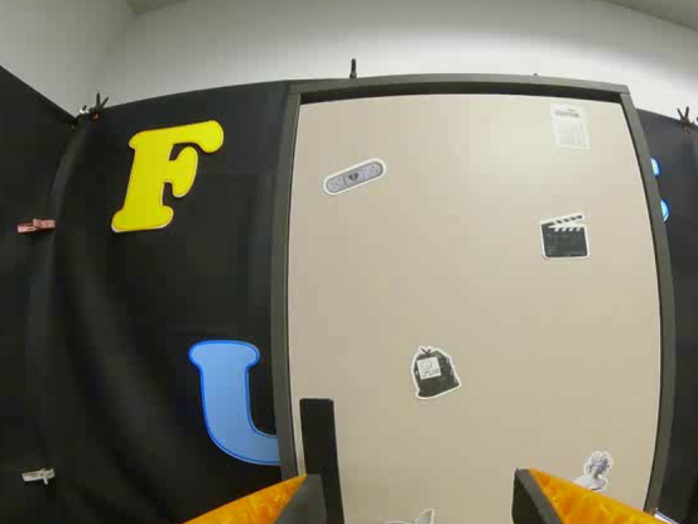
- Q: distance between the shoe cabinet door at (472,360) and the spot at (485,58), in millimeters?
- 1091 millimetres.
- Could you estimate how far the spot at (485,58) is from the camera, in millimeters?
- 1035 millimetres.
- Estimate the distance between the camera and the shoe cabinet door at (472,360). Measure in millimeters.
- 334 millimetres.
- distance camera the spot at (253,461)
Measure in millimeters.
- 775 millimetres.
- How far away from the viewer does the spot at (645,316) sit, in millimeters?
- 305 millimetres.
